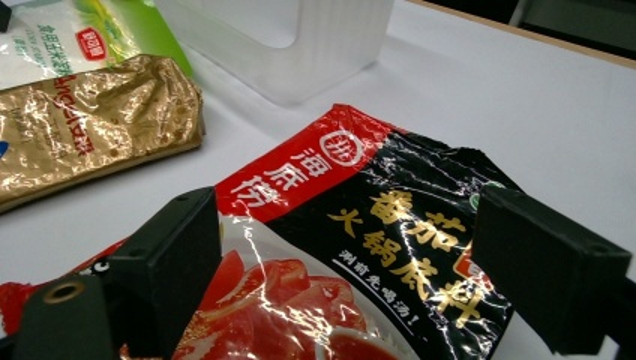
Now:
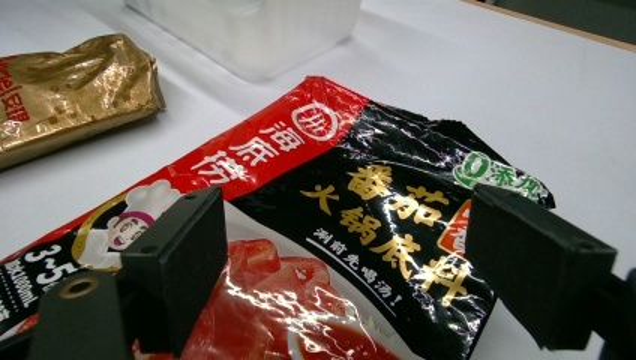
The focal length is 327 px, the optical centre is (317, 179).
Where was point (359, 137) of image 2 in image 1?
[382, 163]
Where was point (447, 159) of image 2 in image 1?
[465, 188]
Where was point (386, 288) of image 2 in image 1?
[404, 308]
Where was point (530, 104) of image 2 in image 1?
[551, 130]
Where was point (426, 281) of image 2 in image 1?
[442, 303]
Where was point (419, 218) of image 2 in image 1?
[436, 243]
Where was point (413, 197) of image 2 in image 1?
[431, 223]
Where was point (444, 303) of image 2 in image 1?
[458, 325]
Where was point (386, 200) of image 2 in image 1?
[406, 224]
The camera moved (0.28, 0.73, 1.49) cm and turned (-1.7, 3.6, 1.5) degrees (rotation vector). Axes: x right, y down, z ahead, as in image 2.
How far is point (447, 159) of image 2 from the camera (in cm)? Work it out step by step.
Same point in image 1: (465, 188)
Lens distortion: small
Corrected for the turn = (465, 188) rotated by (1.7, -3.6, -1.5) degrees = (441, 175)
Disparity in y = 175 - 159 = 16 px
Pixels from centre = 175 - 179 = -4 px
Depth = (focal length * move down - pixels from centre * move ahead) / disparity = (327 * 0.73 - (-4) * 1.49) / 16 = (238.71 - (-5.96)) / 16 = 244.67 / 16 = 15.3 cm
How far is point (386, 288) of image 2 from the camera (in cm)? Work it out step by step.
Same point in image 1: (404, 308)
Lens distortion: small
Corrected for the turn = (404, 308) rotated by (1.7, -3.6, -1.5) degrees = (385, 293)
Disparity in y = 293 - 288 = 5 px, too small to triangulate
Depth by eye ≈ 11.9 cm
